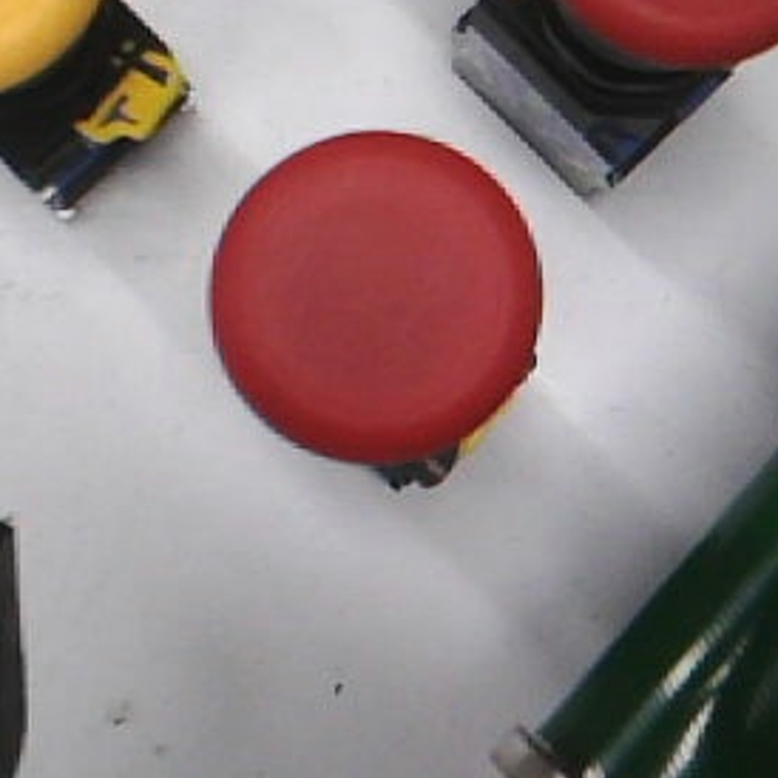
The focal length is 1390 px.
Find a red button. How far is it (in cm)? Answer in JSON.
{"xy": [379, 296], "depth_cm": 15.6}
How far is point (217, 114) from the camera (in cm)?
23.7
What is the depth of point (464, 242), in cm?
15.8
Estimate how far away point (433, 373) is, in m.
0.15
